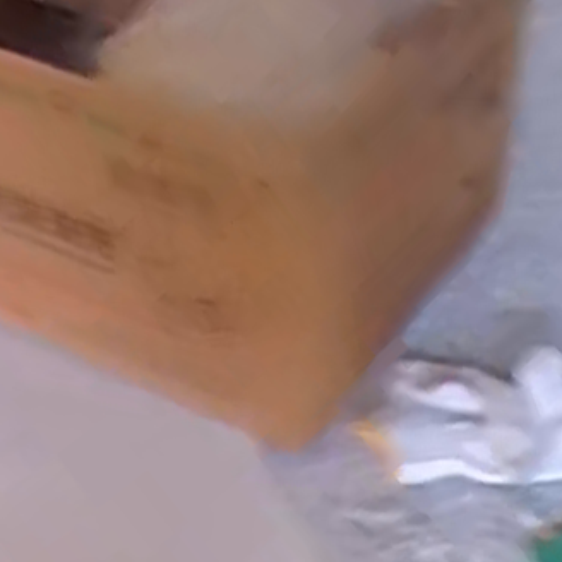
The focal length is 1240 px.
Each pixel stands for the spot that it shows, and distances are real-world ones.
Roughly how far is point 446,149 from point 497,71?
81mm

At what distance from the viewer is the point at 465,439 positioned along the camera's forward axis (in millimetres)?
715

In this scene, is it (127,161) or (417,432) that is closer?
(127,161)

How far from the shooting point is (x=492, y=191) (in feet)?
2.738

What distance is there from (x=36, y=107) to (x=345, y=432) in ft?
0.828

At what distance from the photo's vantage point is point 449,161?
0.757 meters

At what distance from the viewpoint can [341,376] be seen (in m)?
0.728

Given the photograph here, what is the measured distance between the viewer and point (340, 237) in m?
0.642

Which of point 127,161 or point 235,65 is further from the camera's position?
point 235,65

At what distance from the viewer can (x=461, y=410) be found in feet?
2.367

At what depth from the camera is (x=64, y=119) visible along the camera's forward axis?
661 millimetres

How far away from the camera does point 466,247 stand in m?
0.823

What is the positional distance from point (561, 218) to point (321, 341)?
0.928 ft

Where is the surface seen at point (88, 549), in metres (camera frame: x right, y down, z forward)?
(-0.103, 0.143, 0.661)

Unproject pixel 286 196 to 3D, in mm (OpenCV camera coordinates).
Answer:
(3, -41, 610)

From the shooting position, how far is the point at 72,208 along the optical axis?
0.708 m

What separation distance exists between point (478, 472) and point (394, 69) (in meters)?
0.233

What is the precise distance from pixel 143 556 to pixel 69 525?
48 mm

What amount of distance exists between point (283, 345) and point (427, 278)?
0.134 m

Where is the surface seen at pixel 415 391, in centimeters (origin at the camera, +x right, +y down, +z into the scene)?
(8.0, 6.6, 73.6)
